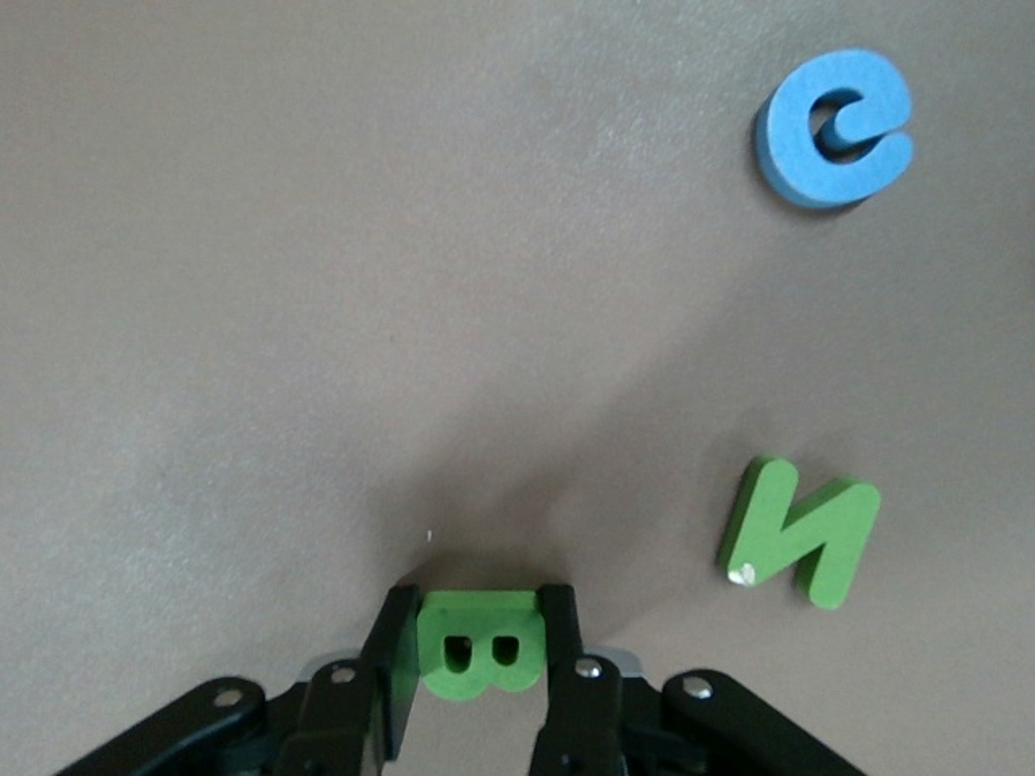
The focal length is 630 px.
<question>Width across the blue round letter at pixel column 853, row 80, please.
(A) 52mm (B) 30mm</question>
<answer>(B)</answer>
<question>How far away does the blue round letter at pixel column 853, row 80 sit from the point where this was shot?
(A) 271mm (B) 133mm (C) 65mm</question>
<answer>(B)</answer>
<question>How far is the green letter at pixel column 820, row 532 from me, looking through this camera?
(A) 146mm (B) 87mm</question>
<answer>(A)</answer>
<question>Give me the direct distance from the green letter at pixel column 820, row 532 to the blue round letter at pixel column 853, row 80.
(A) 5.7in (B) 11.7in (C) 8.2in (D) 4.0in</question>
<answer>(D)</answer>
